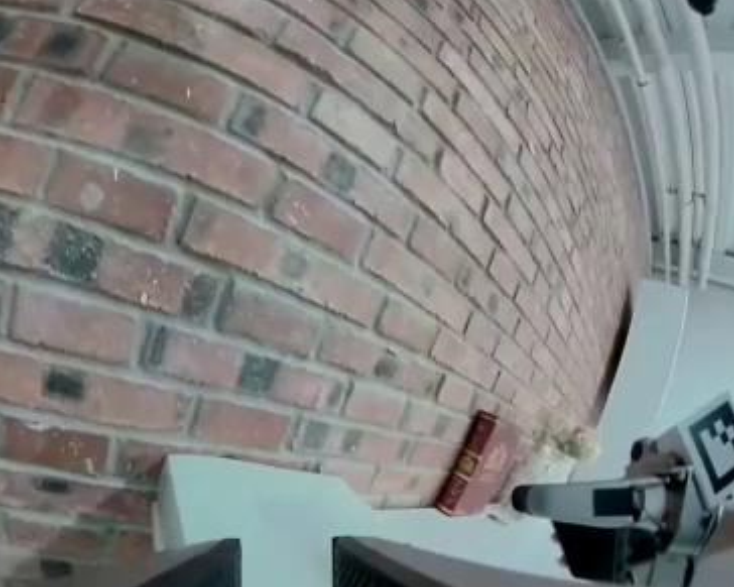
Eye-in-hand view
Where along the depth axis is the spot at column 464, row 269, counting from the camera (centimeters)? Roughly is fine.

49 centimeters

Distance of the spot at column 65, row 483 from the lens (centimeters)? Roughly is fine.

15 centimeters

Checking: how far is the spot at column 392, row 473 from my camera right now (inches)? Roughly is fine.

17 inches

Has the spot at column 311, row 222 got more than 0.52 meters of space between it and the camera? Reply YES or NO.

NO

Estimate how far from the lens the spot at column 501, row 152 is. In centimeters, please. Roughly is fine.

54 centimeters

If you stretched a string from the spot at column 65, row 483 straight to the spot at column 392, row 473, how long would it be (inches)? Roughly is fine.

18 inches

